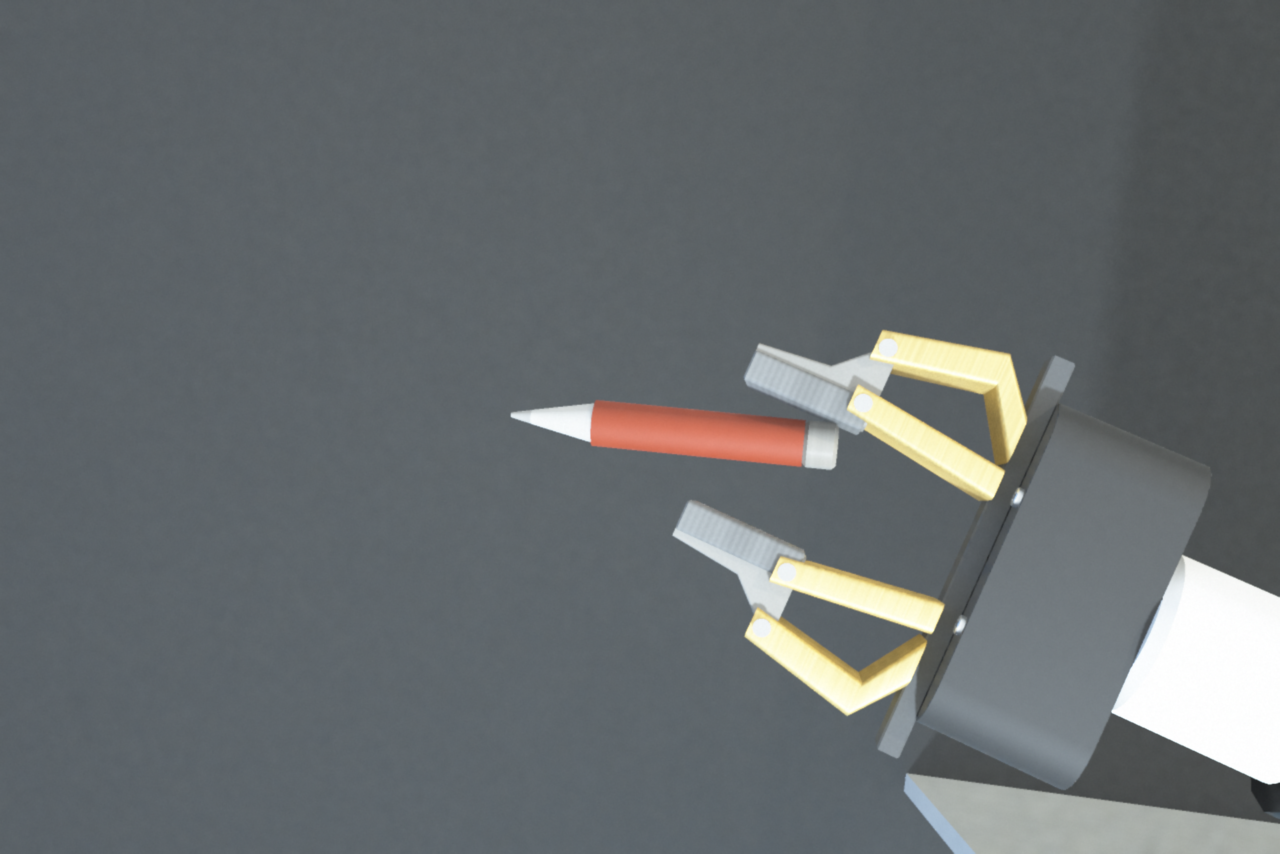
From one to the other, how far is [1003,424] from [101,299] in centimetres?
133.7

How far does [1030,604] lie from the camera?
1.004 ft

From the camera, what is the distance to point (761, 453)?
32.7cm

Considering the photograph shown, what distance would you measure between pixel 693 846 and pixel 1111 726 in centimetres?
48.8

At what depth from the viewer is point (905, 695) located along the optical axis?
31.8cm

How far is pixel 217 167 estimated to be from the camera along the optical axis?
1.451 meters

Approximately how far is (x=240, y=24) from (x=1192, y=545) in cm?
122.6

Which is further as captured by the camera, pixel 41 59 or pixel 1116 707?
pixel 41 59

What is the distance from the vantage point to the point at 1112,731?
4.727ft

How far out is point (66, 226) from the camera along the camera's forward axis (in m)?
1.449

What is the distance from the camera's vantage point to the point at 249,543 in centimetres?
144.1

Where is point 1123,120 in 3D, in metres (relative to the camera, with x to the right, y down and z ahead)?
(0.549, -0.348, 1.457)

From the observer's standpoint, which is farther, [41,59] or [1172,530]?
[41,59]

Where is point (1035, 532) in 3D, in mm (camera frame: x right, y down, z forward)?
(95, 25, 307)

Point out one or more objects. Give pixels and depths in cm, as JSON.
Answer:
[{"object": "marker", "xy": [694, 432], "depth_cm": 32.9}]

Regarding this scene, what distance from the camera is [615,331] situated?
1.449m

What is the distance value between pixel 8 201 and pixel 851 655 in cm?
107.9
